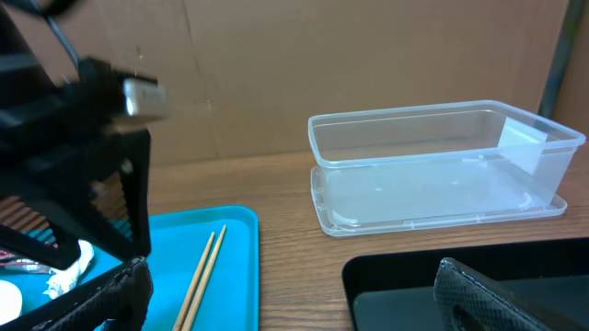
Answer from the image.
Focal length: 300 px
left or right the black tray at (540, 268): right
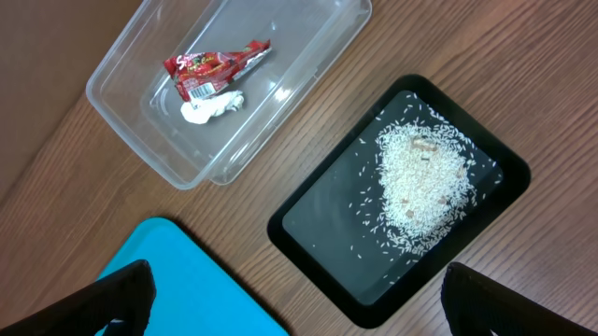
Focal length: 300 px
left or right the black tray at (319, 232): right
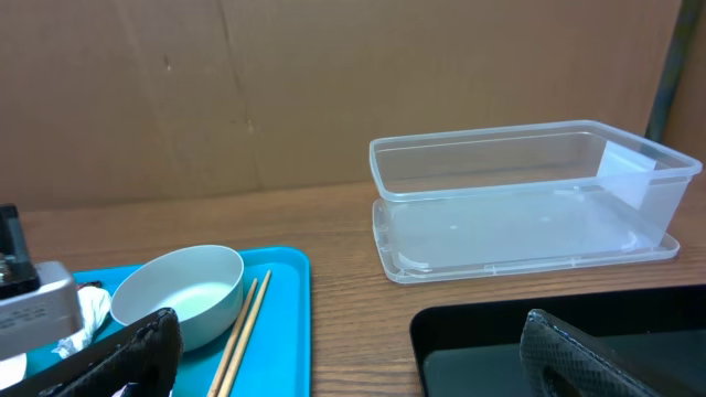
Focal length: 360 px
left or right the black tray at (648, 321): right
